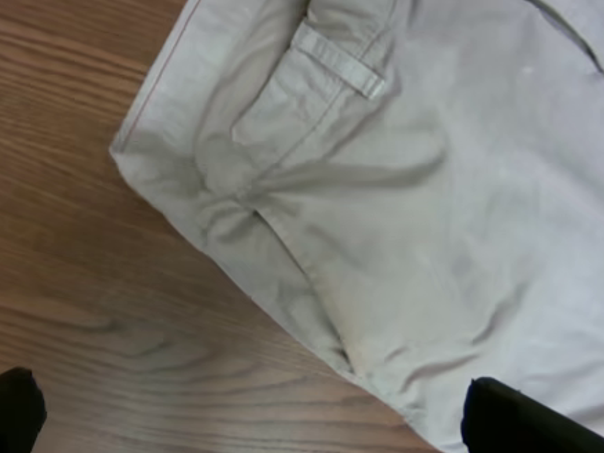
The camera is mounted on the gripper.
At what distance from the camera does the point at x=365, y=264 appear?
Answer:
Somewhere near 29.5 centimetres.
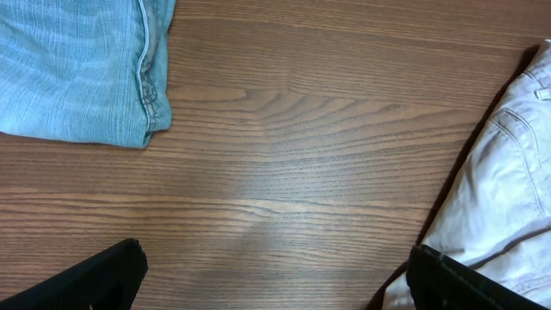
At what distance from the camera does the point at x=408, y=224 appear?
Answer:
Somewhere near 31.4 centimetres.
